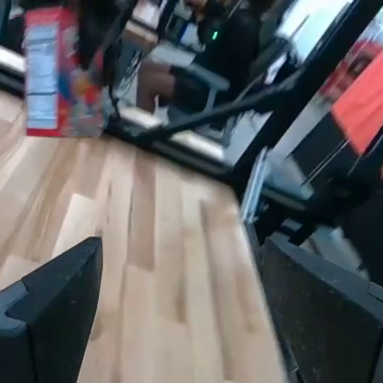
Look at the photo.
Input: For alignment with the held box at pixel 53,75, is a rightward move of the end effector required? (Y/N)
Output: N
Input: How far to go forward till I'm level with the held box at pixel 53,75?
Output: Roughly 249 millimeters
